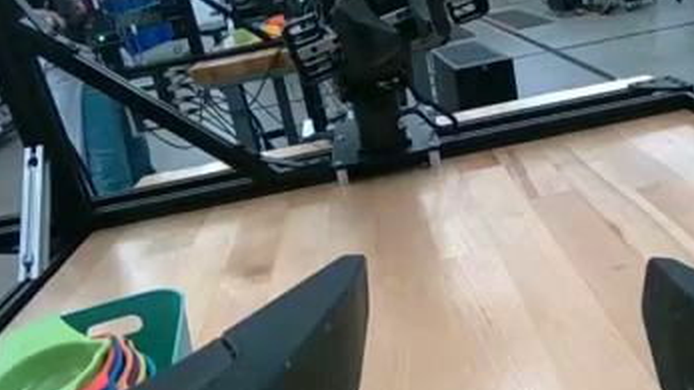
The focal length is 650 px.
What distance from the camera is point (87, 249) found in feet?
2.398

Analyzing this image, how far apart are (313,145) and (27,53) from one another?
32.4cm

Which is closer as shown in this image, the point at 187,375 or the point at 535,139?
the point at 187,375

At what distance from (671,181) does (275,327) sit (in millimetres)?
559

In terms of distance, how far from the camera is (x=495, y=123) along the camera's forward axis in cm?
77.6

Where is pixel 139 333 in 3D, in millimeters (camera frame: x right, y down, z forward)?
(-135, 91, 456)

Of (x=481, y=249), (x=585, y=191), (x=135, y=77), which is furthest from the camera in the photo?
(x=135, y=77)

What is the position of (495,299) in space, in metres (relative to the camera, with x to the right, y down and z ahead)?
(0.104, 0.073, 0.447)

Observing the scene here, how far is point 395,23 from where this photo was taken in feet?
1.904

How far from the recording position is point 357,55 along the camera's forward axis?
583mm

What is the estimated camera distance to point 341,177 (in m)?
0.738

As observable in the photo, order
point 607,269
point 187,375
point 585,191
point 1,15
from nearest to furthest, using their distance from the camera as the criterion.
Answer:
point 187,375, point 607,269, point 585,191, point 1,15

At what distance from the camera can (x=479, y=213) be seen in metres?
0.585

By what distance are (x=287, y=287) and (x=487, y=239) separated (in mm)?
168

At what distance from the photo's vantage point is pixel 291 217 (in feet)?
2.234

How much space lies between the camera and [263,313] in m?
0.088

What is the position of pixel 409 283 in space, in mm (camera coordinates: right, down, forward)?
(49, 67, 498)

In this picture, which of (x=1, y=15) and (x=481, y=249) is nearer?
(x=481, y=249)

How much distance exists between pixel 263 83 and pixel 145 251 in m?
1.454

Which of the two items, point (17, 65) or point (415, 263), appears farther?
point (17, 65)

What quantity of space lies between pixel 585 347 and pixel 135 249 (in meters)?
0.481

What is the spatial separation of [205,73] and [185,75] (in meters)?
0.130

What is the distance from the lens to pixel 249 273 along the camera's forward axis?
1.907 feet
